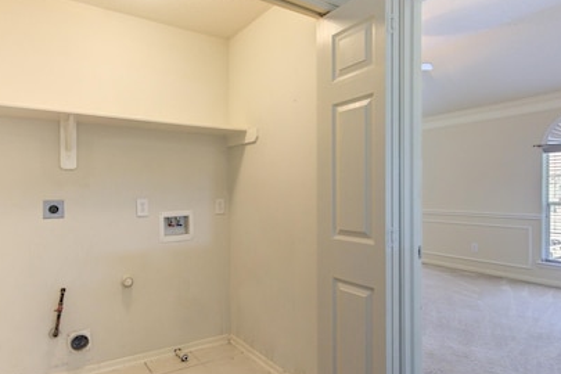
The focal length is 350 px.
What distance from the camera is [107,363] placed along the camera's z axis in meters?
2.26

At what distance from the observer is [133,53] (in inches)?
95.7

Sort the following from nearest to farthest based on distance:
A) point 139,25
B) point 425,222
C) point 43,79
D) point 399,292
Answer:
point 399,292 → point 43,79 → point 139,25 → point 425,222

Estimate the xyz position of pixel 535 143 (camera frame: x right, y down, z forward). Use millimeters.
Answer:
(3345, -570, 5212)

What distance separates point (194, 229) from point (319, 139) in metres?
1.41

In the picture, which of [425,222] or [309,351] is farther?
[425,222]

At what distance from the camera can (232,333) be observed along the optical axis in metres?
2.84

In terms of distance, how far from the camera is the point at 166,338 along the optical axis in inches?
100

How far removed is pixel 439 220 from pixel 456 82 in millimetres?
2385

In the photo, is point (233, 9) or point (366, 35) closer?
point (366, 35)

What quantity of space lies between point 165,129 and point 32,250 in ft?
3.93

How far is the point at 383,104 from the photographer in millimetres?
1504

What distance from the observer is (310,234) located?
2.15 metres

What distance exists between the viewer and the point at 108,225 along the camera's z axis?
7.58 ft

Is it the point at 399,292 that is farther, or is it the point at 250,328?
the point at 250,328

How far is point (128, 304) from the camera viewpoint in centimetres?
238

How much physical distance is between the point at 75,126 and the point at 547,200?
5.75 meters

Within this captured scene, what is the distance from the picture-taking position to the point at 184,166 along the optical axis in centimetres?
266

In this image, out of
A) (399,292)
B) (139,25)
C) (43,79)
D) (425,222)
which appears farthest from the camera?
(425,222)

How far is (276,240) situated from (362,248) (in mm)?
919

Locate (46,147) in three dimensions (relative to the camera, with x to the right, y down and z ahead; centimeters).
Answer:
(-152, -25, 206)

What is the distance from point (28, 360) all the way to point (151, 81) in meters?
2.07

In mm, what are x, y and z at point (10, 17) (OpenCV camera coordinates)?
(-1673, -1047, 1961)
